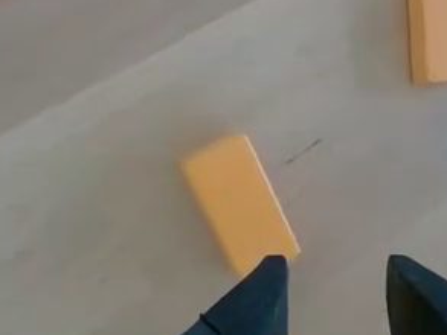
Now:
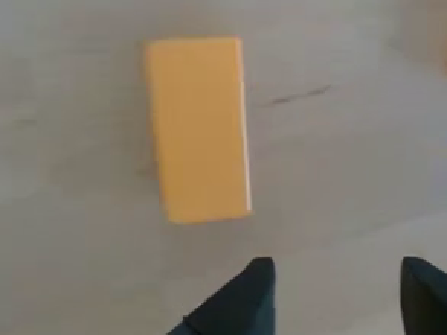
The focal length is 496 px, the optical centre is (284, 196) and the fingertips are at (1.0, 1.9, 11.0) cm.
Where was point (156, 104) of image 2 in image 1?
[204, 204]
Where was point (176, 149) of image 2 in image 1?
[229, 229]
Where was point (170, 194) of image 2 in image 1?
[234, 259]
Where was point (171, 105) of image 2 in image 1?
[215, 200]
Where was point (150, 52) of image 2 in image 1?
[186, 171]
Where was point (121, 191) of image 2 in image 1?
[200, 271]
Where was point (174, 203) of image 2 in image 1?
[240, 264]
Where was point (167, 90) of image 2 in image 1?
[208, 191]
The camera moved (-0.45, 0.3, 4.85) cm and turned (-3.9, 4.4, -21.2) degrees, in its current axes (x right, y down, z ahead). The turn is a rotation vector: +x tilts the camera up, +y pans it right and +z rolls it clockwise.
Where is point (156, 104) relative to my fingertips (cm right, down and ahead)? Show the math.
In image 1: (204, 204)
Lens distortion: small
Without the rotation = (204, 204) rotated by (3.9, -4.4, 21.2) degrees = (174, 134)
Parallax in y = 134 − 104 = 30 px
Pixels from centre = 134 − 196 = -62 px
Depth = (focal length × move down − pixels from centre × move ahead) ÷ parallax = (496 × 0.3 − (-62) × 4.85) ÷ 30 = (148.8 − (-300.7)) ÷ 30 = 449.5 ÷ 30 = 15.0 cm
Right of the camera = (x − centre x) × depth ÷ focal length = (156 − 284) × 15.0 ÷ 496 = -3.9 cm
Down from the camera = (y − centre y) × depth ÷ focal length = (104 − 196) × 15.0 ÷ 496 = -2.8 cm
From the fingertips = (right, down, depth) − fingertips = (-3.9, -2.8, 15.0) − (1.0, 1.9, 11.0) = (-4.9, -4.7, 4.0) cm
Between the fingers? no
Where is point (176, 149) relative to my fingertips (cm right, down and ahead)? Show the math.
In image 1: (229, 229)
Lens distortion: small
Without the rotation = (229, 229) rotated by (3.9, -4.4, 21.2) degrees = (189, 167)
Parallax in y = 167 − 149 = 18 px
Pixels from centre = 167 − 196 = -29 px
Depth = (focal length × move down − pixels from centre × move ahead) ÷ parallax = (496 × 0.3 − (-29) × 4.85) ÷ 18 = (148.8 − (-140.65)) ÷ 18 = 289.45 ÷ 18 = 16.1 cm
Right of the camera = (x − centre x) × depth ÷ focal length = (176 − 284) × 16.1 ÷ 496 = -3.5 cm
Down from the camera = (y − centre y) × depth ÷ focal length = (149 − 196) × 16.1 ÷ 496 = -1.5 cm
From the fingertips = (right, down, depth) − fingertips = (-3.5, -1.5, 16.1) − (1.0, 1.9, 11.0) = (-4.5, -3.4, 5.1) cm
Between the fingers? no
